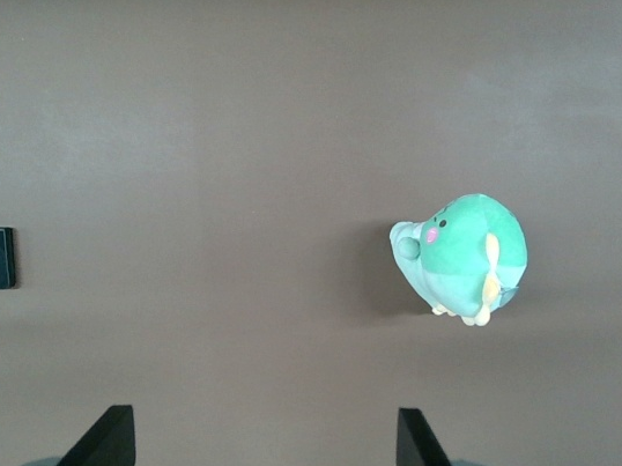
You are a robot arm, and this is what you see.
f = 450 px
end effector approach offset of the green plush dinosaur at pixel <463, 259>: 273 mm
lateral correction for the green plush dinosaur at pixel <463, 259>: Right
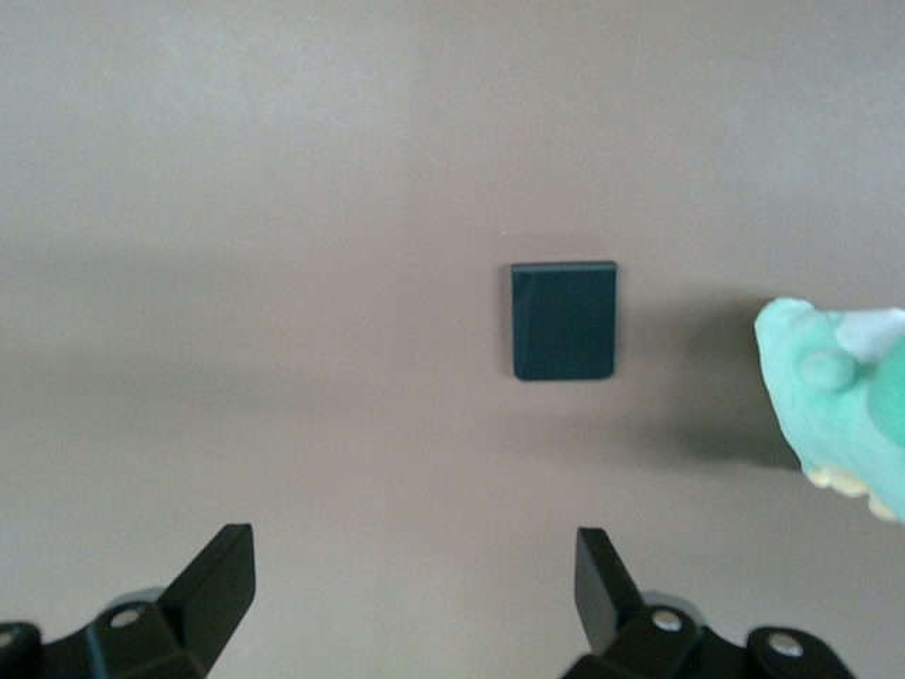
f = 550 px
end effector approach offset of the green plush dinosaur at pixel <830, 364>: 136 mm
lateral correction for the green plush dinosaur at pixel <830, 364>: Right
